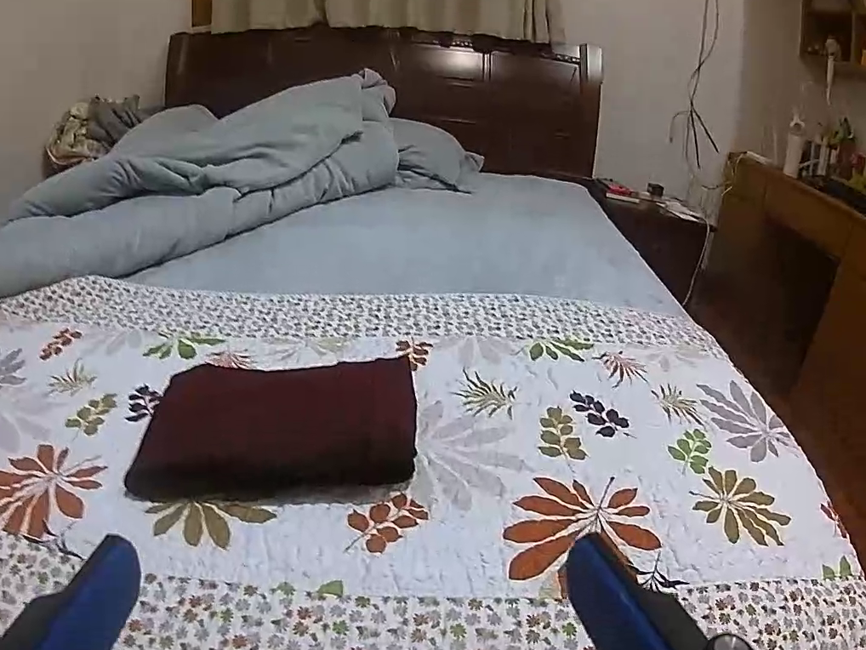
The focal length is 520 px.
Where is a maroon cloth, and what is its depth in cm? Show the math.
Pixel: (225, 431)
Opposite edges: (144, 433), (415, 423)
Size in pixels = √((415 − 144)² + (433 − 423)²) = 271 px
Real size ≈ 31.2 cm
Distance = focal length × real size / size in pixels = 520 × 31.2 / 271 = 59.9 cm
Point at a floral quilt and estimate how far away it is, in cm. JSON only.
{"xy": [400, 627], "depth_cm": 41.0}
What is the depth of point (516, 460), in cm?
57.2
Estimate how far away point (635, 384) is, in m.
0.675
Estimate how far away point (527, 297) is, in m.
0.914
